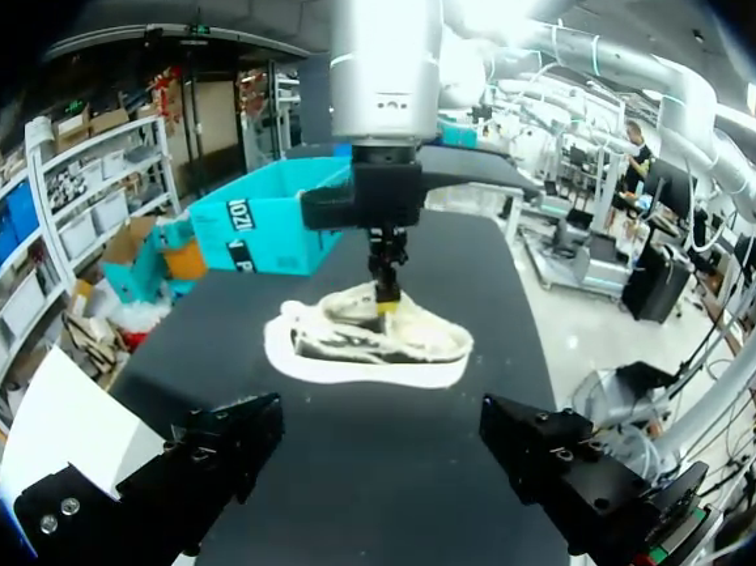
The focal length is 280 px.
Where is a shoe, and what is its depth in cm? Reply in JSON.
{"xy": [330, 341], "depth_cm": 30.4}
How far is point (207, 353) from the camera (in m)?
0.37
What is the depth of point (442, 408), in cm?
30.6
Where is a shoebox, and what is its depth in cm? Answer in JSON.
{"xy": [249, 226], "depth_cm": 46.4}
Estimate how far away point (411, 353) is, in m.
0.29
